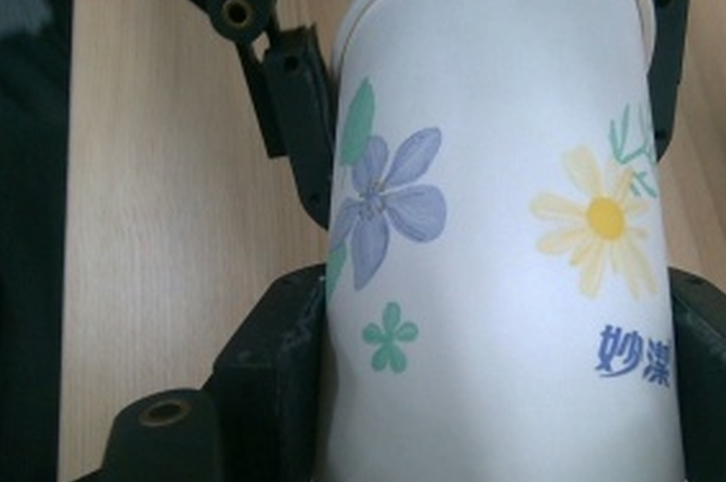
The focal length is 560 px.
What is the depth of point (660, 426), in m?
0.075
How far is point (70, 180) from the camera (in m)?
0.193
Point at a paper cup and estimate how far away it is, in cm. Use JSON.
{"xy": [501, 434], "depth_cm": 6.8}
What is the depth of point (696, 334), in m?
0.079
